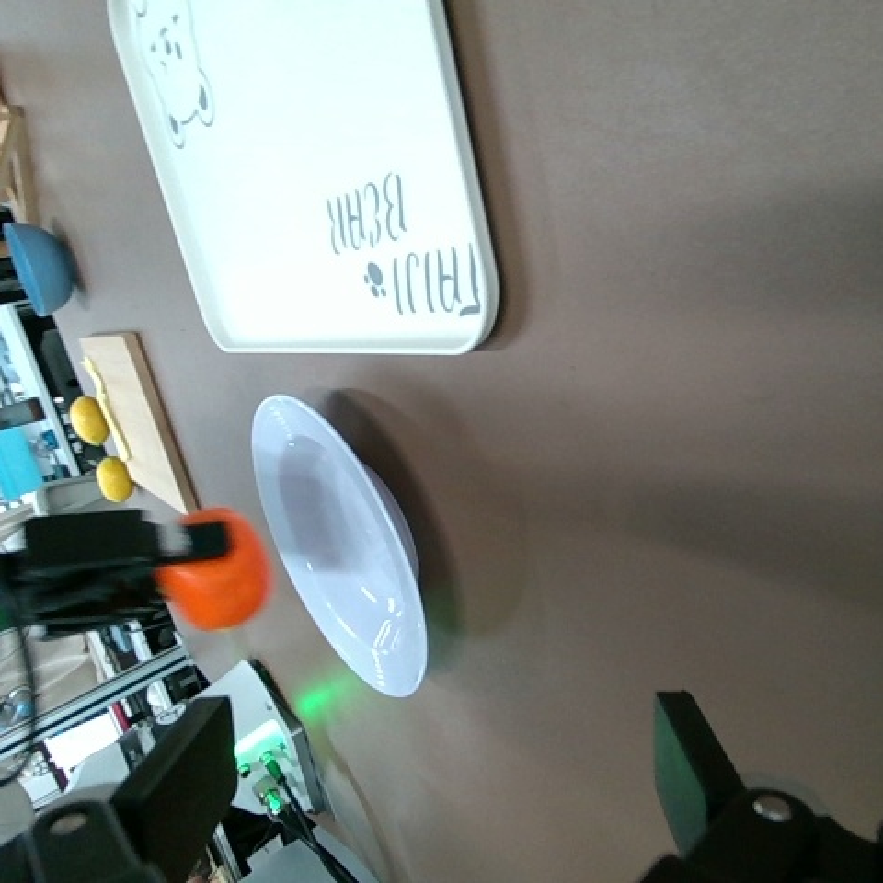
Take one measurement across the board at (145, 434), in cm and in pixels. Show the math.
Physical span ≈ 23.9 cm
Edge pixels: (107, 335), (173, 507)
Apparent span = √((173 − 107)² + (507 − 335)²) = 184 px
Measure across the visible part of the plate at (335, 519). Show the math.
Physical span ≈ 20.6 cm
Edge pixels: (272, 398), (416, 686)
Apparent span = √((416 − 272)² + (686 − 398)²) = 322 px
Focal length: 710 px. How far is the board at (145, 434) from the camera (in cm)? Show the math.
Distance = focal length × physical span / apparent span = 710 × 23.9 / 184 = 92.2 cm
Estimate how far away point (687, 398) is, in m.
0.249
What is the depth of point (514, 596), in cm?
38.4
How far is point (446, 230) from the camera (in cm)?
31.8
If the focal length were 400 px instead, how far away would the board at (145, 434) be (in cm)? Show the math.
Distance = focal length × physical span / apparent span = 400 × 23.9 / 184 = 52.0 cm
